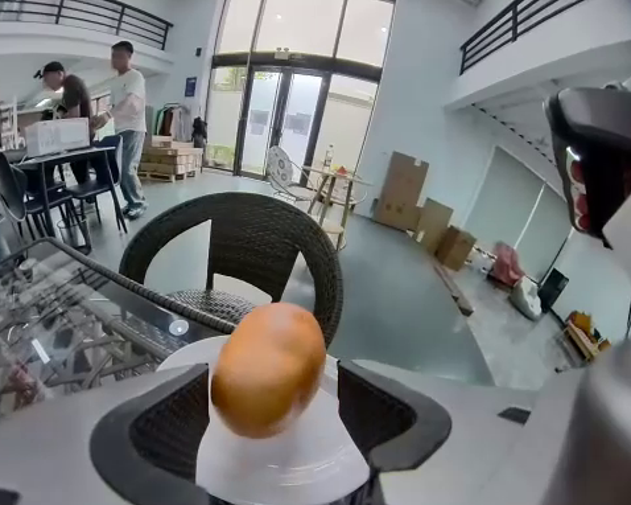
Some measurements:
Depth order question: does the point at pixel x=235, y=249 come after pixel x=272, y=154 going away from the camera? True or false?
false

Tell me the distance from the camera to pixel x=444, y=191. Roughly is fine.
About 11 ft from the camera.

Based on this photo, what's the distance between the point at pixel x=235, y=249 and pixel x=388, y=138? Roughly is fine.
The distance is about 12 ft.

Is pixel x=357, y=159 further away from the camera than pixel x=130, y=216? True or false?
true

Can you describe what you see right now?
My gripper is at a rounded orange-brown object above a white surface, with a dark woven chair and a glass-topped table nearby, in a bright, high-ceilinged room where two people stand by a table and cardboard boxes sit around the edges.

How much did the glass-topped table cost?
I can't tell what the table cost from a photo.

